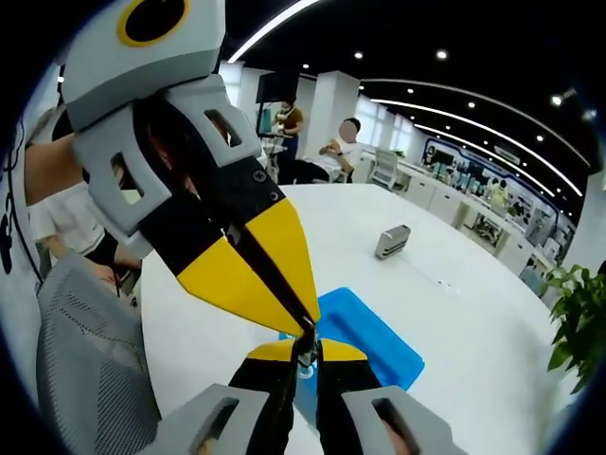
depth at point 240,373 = 6.3 cm
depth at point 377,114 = 410.0 cm
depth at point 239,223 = 6.5 cm
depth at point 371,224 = 62.0 cm
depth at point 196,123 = 6.2 cm
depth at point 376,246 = 46.2 cm
